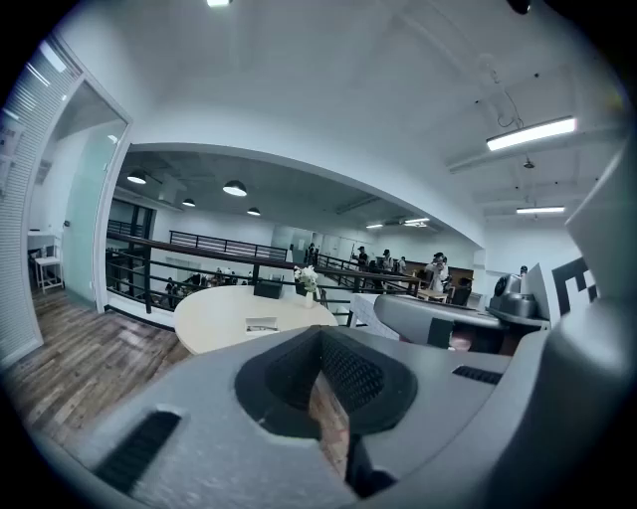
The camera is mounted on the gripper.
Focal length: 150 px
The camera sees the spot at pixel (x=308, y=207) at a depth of 620cm.
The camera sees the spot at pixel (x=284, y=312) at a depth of 92cm.
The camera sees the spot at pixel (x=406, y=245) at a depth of 597cm.
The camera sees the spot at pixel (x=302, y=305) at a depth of 109cm.
